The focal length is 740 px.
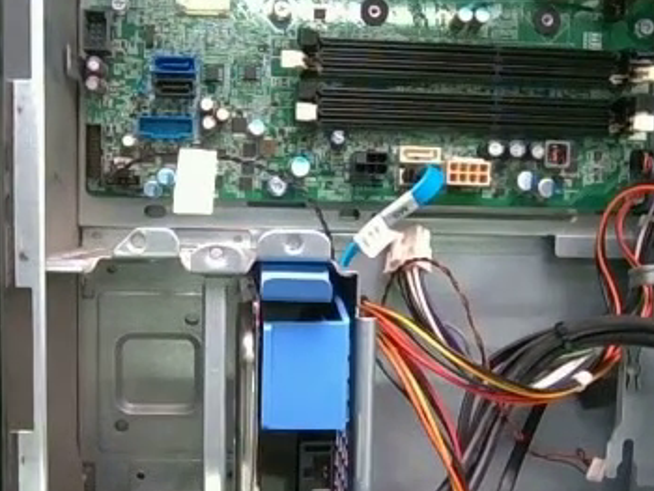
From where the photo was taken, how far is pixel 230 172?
31.5 centimetres

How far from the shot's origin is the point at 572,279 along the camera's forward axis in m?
0.346

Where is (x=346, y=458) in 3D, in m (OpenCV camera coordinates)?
(0.005, 0.055, 0.187)

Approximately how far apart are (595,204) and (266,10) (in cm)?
16.7

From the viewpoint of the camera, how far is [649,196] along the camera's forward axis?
0.330 metres

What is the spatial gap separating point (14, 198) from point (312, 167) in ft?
0.566

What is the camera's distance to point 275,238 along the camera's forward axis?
176 mm

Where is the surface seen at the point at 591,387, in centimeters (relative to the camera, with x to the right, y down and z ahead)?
(12.5, 6.7, 35.2)

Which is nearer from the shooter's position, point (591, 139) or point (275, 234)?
point (275, 234)

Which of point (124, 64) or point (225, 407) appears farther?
point (124, 64)

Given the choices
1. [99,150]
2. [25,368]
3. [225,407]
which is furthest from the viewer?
[99,150]

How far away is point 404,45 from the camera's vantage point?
1.038 ft

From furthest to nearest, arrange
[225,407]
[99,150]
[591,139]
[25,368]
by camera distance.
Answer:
[591,139] > [99,150] > [225,407] > [25,368]

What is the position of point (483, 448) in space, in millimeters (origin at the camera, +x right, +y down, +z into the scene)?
(60, 79, 284)

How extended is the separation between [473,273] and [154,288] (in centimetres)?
14.4

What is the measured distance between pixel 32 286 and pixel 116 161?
0.509 ft

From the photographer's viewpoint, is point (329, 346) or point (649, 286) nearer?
point (329, 346)

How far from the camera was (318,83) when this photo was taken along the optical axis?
0.312m

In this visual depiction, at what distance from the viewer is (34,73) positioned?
0.519ft

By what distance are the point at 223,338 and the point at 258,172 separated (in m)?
0.148

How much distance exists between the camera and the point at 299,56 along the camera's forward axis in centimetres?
30.8

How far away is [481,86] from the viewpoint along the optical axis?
0.323 metres

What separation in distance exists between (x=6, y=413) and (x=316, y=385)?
71 mm
